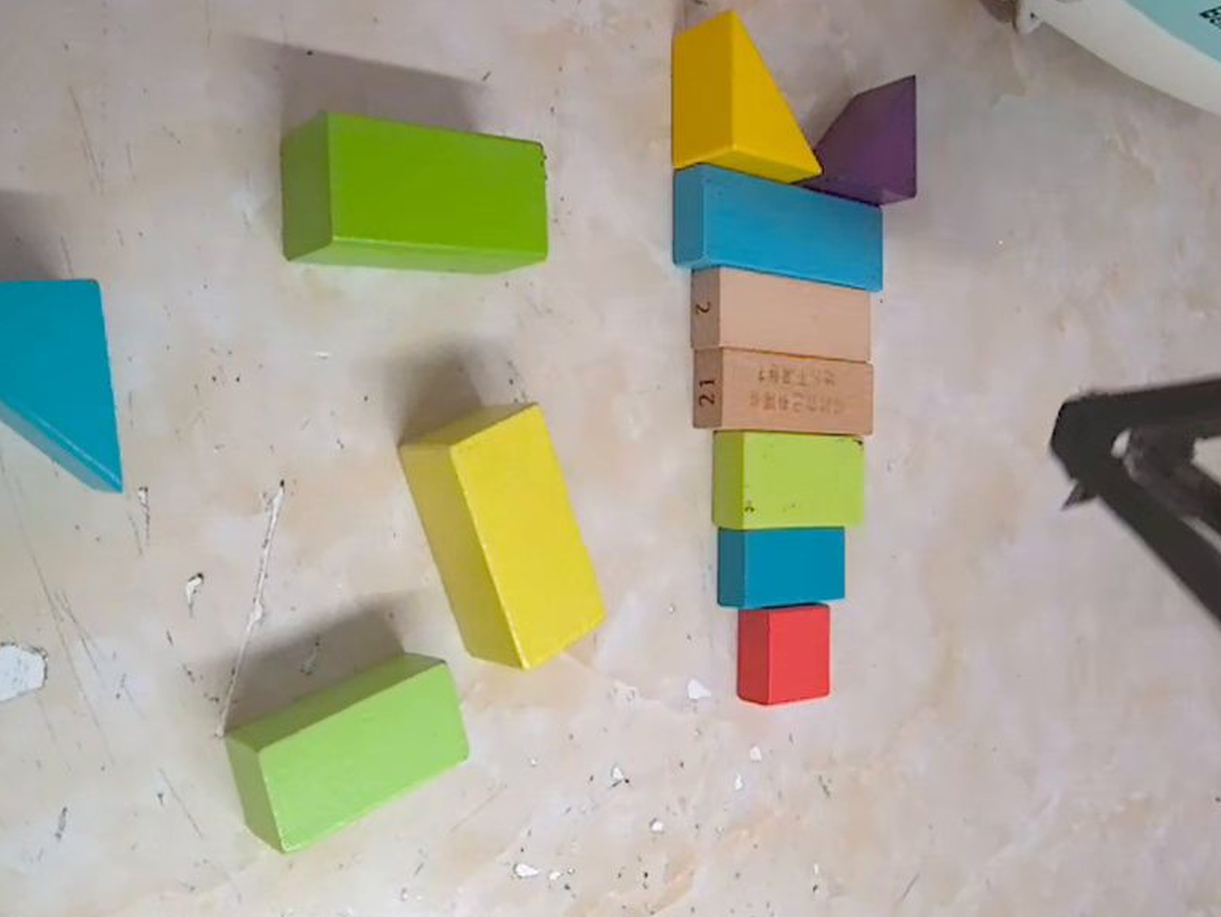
The depth at the red cube near (785, 637) is 35.7 centimetres.
The real-world length of the dark green block near (391, 192) comes to approximately 6.6 centimetres.
From where the picture was taken, the dark green block near (391, 192) is about 25.5 centimetres away.
